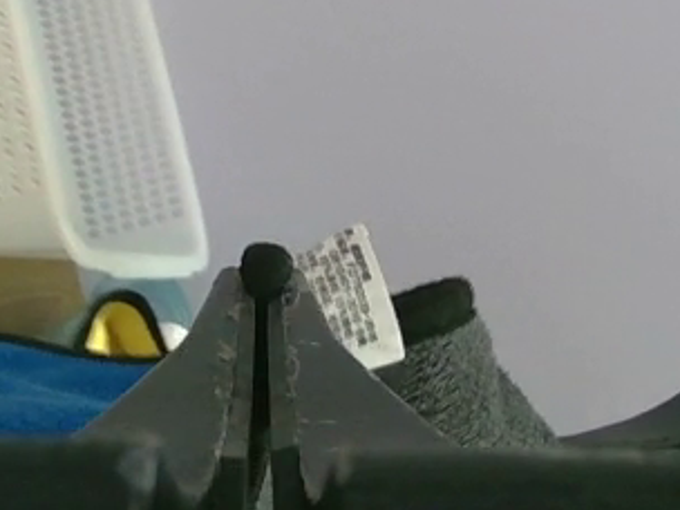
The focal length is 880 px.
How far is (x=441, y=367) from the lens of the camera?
194 mm

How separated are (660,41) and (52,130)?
49.4 centimetres

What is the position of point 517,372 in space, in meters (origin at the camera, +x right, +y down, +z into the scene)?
(0.143, 0.093, 0.731)

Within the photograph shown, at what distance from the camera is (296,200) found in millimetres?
744

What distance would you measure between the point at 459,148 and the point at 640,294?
0.181m

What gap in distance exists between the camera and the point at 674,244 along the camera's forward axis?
697 millimetres

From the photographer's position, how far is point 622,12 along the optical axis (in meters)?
0.687

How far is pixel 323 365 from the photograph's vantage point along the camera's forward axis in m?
0.100

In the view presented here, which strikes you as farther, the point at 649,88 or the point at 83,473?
the point at 649,88

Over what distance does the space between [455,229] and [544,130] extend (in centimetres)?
10.6

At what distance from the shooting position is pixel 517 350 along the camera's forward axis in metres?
0.729

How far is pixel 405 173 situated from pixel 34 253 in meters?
0.326

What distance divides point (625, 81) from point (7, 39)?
0.465 m

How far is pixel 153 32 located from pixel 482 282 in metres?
0.347

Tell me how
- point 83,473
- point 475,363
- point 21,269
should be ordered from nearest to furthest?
point 83,473, point 475,363, point 21,269

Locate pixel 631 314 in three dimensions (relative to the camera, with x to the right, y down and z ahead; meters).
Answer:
(0.228, 0.044, 0.709)

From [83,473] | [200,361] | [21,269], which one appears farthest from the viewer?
[21,269]

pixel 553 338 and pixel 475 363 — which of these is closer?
pixel 475 363

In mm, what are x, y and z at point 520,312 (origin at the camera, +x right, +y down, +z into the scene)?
(144, 43, 725)

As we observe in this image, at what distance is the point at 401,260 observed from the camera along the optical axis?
737 mm

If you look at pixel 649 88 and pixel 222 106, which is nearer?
pixel 649 88

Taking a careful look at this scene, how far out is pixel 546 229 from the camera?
71.4 cm

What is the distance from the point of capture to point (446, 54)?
0.713 meters
